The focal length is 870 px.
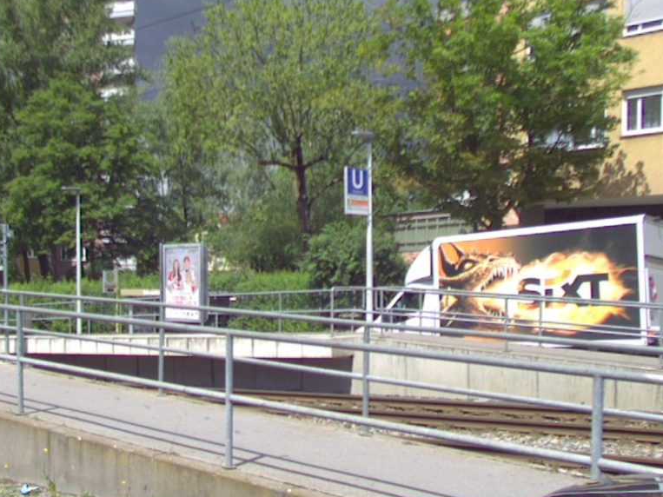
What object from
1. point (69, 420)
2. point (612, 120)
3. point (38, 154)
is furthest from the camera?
point (38, 154)

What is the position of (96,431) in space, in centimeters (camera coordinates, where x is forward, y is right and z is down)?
(657, -185, 140)

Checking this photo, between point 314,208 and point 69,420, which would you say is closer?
point 69,420

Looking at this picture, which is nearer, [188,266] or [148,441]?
[148,441]

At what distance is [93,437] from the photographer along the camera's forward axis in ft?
20.8

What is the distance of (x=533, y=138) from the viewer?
2426 centimetres

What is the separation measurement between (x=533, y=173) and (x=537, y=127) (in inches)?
74.2

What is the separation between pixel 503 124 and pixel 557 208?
549 centimetres

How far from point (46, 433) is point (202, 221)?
58.3 m

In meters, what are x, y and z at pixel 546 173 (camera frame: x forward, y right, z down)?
(24.56, 5.65, -1.93)

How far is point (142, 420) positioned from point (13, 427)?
3.49ft

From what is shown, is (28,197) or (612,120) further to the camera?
(28,197)

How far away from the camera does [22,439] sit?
6.70m

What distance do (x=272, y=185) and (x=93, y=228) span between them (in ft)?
38.5

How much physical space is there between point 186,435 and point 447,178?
20173 mm

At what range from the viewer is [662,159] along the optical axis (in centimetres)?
2591

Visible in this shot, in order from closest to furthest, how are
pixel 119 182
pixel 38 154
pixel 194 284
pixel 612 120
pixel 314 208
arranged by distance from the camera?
pixel 194 284 < pixel 612 120 < pixel 314 208 < pixel 38 154 < pixel 119 182

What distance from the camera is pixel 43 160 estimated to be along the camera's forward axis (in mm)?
51163

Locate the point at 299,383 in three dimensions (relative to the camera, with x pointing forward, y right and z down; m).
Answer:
(17.12, -0.67, 2.61)

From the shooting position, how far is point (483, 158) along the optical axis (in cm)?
2327

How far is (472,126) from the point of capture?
2411 cm

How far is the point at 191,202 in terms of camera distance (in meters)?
62.0

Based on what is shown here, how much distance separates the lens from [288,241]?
154 ft
